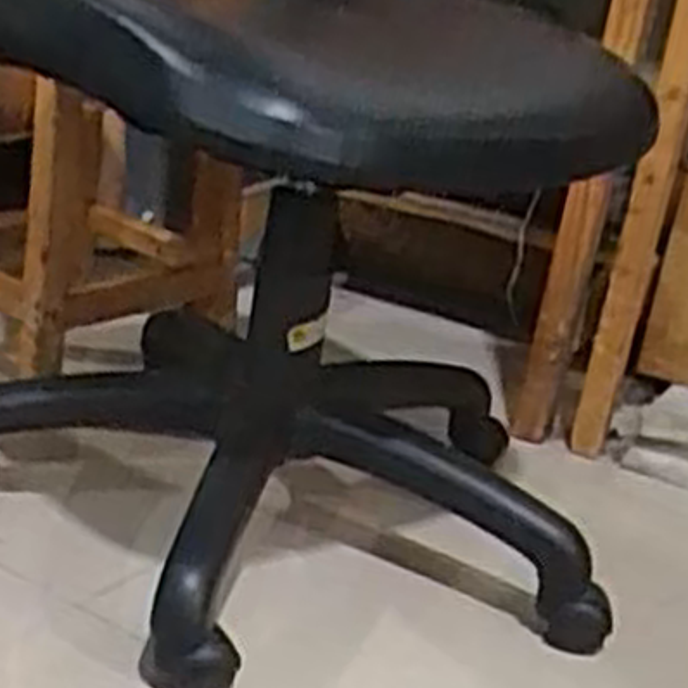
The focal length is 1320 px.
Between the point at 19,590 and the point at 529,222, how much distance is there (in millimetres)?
890

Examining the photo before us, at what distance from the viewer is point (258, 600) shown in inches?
46.10

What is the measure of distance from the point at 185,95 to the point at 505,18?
0.474 meters

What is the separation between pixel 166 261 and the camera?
168.3 cm

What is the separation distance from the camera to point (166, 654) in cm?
98.3

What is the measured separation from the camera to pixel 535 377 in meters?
1.541

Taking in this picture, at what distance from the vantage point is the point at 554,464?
1.549m

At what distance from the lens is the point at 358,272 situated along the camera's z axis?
1.988 metres

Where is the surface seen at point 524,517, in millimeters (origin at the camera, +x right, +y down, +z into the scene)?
(154, 150, 1133)

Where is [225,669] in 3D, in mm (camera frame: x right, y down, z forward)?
(-90, 248, 980)

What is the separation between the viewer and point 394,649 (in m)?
1.145

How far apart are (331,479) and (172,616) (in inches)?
15.37

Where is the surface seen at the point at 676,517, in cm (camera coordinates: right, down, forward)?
(37.0, 19.6, 148.6)

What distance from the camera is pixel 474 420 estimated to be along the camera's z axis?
4.632 feet

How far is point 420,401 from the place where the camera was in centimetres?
138.8

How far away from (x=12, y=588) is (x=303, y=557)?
277 mm
